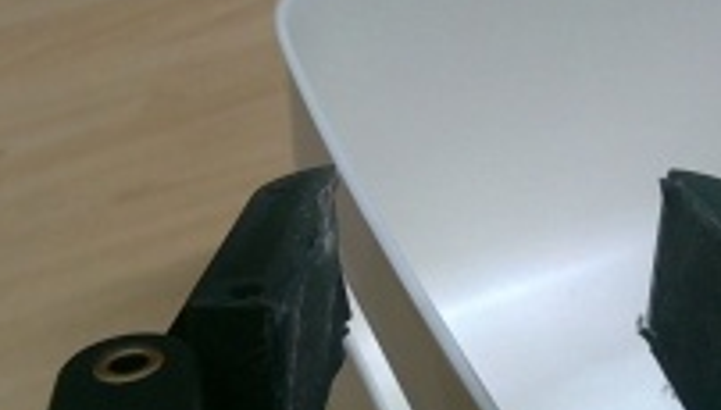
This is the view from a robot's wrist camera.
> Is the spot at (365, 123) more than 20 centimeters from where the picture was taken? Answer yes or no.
yes
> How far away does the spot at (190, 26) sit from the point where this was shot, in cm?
44.3 centimeters
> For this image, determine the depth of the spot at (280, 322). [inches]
2.9 inches
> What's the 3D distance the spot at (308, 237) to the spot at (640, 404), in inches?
8.3 inches
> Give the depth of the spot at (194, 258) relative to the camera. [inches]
12.5 inches
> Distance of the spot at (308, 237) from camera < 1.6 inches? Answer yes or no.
no
